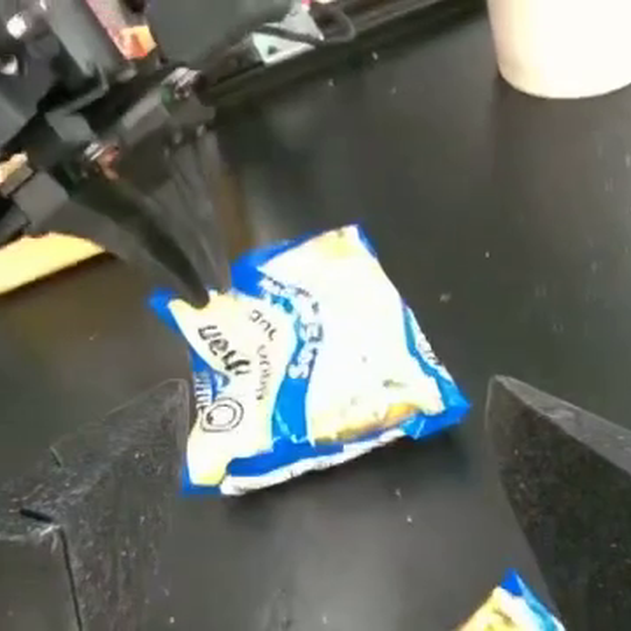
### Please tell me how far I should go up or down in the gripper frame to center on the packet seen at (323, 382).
5.3 centimeters down.

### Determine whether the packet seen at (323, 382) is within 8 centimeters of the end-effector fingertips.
No.

